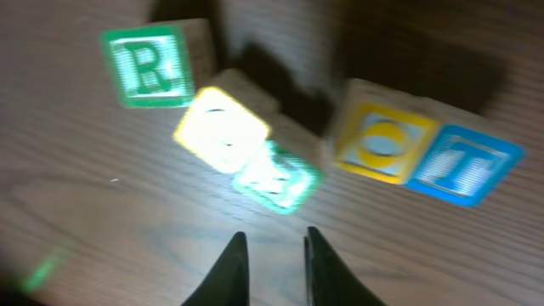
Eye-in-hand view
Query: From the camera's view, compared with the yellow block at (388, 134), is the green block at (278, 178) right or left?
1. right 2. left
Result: 2.
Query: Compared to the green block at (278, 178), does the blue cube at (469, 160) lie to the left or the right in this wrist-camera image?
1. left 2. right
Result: 2.
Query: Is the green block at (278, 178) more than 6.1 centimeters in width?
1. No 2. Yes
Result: 1.
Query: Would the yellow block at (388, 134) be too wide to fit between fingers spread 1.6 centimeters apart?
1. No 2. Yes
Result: 2.
